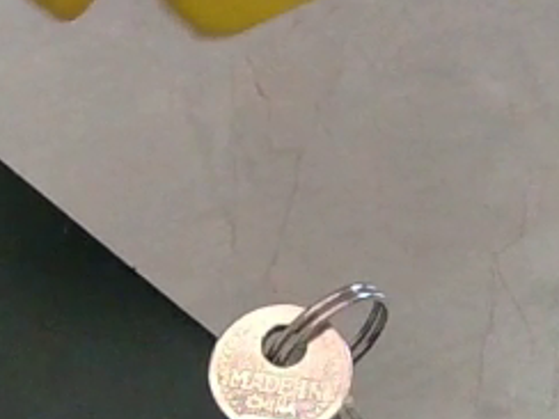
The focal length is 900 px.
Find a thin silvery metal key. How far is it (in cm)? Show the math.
Location: (276, 404)
Edges: (209, 382), (351, 382)
Apparent size = 351 − 209 = 142 px
True size ≈ 1.6 cm
Depth = focal length × true size / apparent size = 900 × 1.6 / 142 = 10.1 cm
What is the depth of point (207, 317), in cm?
32.9
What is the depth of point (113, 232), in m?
0.352
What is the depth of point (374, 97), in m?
0.391
